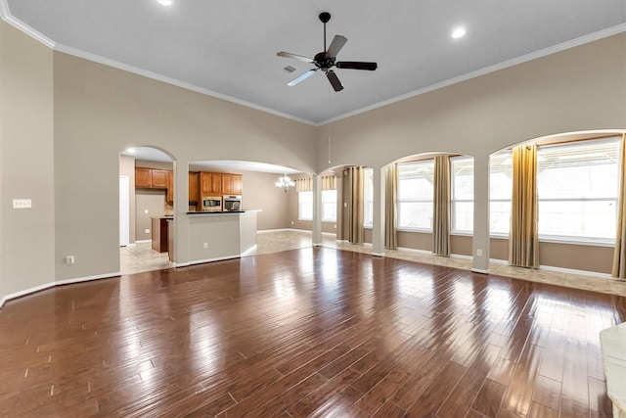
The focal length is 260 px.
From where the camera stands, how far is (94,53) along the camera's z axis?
4164mm

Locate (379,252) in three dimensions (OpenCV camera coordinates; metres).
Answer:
(1.66, 1.08, 6.45)

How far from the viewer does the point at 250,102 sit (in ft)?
20.4

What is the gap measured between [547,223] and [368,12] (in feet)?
17.2

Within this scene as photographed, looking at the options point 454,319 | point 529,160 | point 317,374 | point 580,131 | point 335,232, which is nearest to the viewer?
point 317,374

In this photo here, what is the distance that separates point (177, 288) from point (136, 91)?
3604mm

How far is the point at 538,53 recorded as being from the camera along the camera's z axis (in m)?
4.13

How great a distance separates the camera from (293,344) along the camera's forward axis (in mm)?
2381

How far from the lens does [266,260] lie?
19.2 feet

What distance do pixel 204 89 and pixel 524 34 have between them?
221 inches

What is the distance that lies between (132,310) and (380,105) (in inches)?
245

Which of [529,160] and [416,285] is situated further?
[529,160]

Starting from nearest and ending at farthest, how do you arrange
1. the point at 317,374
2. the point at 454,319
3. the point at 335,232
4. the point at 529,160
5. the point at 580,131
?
the point at 317,374 < the point at 454,319 < the point at 580,131 < the point at 529,160 < the point at 335,232

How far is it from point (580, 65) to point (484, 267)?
3.49 meters

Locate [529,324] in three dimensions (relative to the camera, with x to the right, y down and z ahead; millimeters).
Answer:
(2351, 1252, 2787)

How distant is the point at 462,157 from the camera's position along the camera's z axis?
20.0ft

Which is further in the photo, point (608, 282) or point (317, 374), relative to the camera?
point (608, 282)

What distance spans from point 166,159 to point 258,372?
336 inches

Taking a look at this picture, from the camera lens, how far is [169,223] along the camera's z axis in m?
5.90

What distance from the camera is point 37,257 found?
3.73 m

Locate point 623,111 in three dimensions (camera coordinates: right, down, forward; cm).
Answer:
(430, -135, 355)

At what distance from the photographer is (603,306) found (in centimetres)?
326

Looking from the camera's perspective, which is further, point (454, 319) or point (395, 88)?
point (395, 88)
